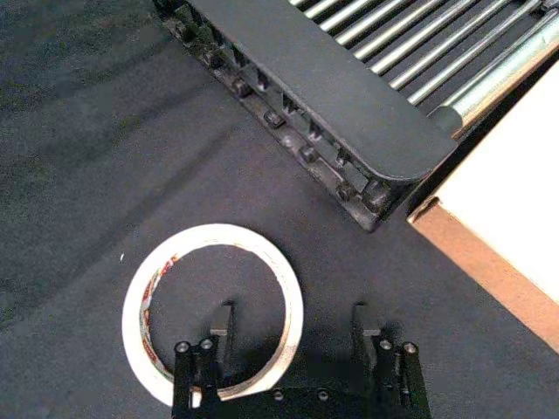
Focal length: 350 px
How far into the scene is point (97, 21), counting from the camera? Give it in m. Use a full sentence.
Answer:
Relative to the camera, point (97, 21) sits at a depth of 0.260 m.
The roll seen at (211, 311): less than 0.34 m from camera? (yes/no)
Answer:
yes
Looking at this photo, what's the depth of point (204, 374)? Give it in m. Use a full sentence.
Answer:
Seen from the camera, point (204, 374) lies at a depth of 0.146 m.
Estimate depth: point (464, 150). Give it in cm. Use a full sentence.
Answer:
The z-distance from the camera to point (464, 150) is 21.3 cm.
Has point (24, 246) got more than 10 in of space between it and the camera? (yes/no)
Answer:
no
